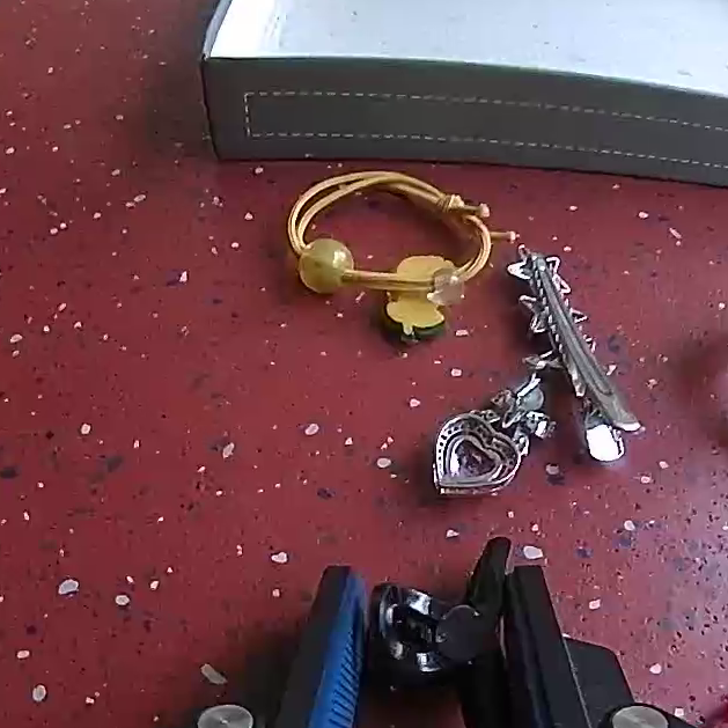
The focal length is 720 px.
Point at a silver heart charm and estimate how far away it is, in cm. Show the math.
Position in the image: (475, 462)
Endpoints: (434, 453), (526, 453)
Span in the image = 526 - 434 = 92 px
True span: about 1.9 cm
Depth = focal length * true span / span in the image = 720 * 1.9 / 92 = 14.9 cm
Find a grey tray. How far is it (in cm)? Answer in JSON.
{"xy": [391, 23], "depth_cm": 26.2}
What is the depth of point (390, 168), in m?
0.21
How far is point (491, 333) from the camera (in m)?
0.17
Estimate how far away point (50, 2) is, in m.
0.29
